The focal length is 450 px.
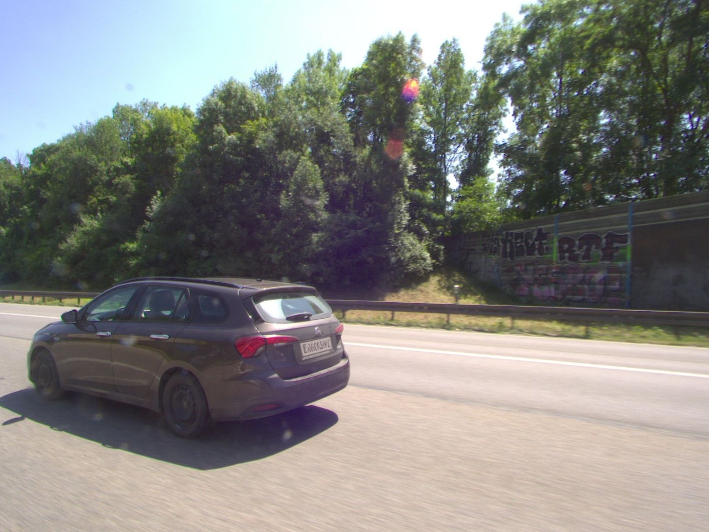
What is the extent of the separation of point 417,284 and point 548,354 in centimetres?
1690

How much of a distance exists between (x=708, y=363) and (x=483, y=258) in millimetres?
19743

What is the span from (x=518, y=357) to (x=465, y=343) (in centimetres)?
208

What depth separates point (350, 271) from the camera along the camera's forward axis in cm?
2750

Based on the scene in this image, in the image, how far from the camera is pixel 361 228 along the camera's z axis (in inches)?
980

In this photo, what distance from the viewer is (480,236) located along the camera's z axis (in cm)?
2833

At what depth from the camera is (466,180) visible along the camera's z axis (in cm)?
3510

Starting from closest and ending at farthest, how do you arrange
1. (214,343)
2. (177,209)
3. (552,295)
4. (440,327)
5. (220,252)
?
(214,343) → (440,327) → (552,295) → (220,252) → (177,209)

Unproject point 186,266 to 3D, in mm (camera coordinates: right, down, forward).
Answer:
(-12014, 12, 32163)

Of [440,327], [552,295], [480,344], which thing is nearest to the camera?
[480,344]

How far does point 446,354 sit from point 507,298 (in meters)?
17.4

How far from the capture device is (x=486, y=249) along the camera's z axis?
1089 inches

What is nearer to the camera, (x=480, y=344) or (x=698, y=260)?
(x=480, y=344)

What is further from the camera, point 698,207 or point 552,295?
point 552,295

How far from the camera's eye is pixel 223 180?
35.7 m

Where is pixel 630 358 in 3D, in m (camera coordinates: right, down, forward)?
(5.45, 1.76, 8.86)

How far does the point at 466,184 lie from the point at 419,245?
10.6 m

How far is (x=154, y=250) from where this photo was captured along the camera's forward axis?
34.0 meters

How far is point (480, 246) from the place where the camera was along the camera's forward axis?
28.2 m

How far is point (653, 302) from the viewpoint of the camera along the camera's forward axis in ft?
58.8

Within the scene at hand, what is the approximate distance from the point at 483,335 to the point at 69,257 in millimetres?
38145

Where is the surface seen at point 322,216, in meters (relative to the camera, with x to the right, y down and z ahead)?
(-1.87, -2.78, 26.44)

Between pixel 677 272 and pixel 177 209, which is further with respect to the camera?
pixel 177 209
